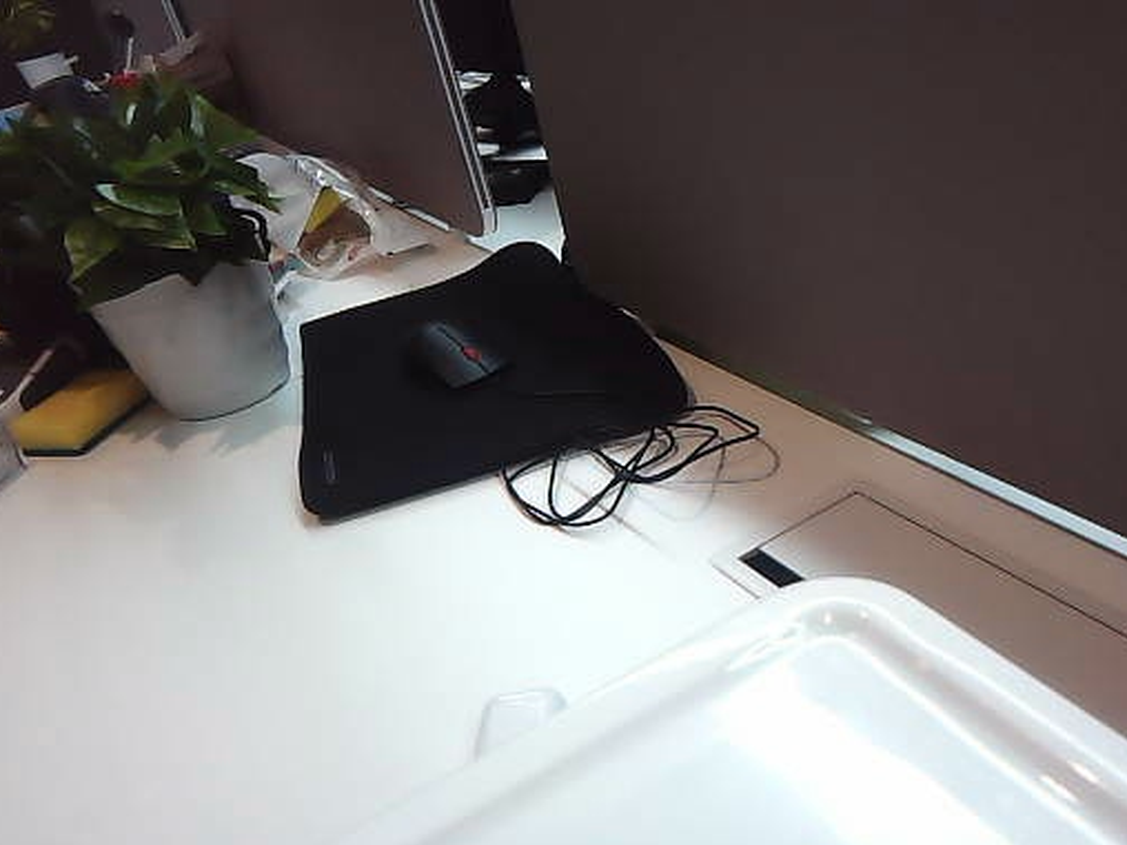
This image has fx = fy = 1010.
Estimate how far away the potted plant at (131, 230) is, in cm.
79.1
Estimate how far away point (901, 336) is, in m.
0.587
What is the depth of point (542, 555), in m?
0.634
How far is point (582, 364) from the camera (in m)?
0.798
